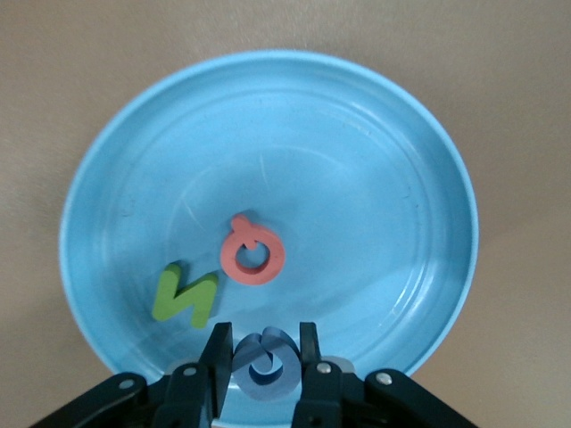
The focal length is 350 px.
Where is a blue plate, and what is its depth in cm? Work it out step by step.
Location: (267, 124)
Edges: (62, 218), (477, 211)
Apparent span = sqrt((477 - 62)^2 + (218 - 211)^2) = 415 px
Real span: about 18.6 cm
Depth = focal length * real span / apparent span = 350 * 18.6 / 415 = 15.7 cm
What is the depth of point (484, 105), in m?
0.175
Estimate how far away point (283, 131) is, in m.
0.164
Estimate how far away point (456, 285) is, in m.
0.180
